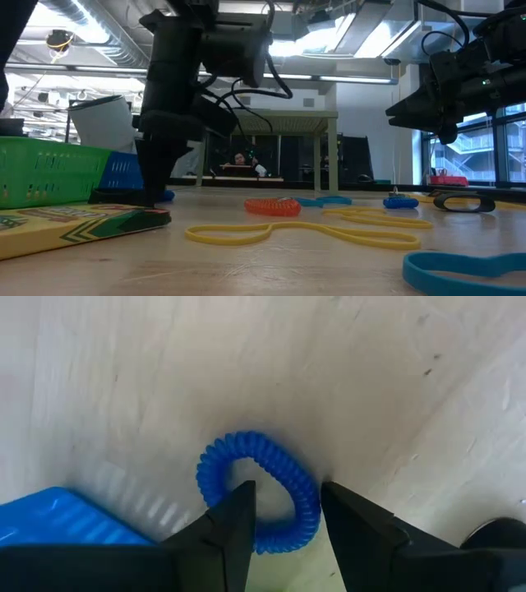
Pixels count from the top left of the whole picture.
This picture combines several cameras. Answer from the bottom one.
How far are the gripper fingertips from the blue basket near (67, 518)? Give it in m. Approximately 0.089 metres
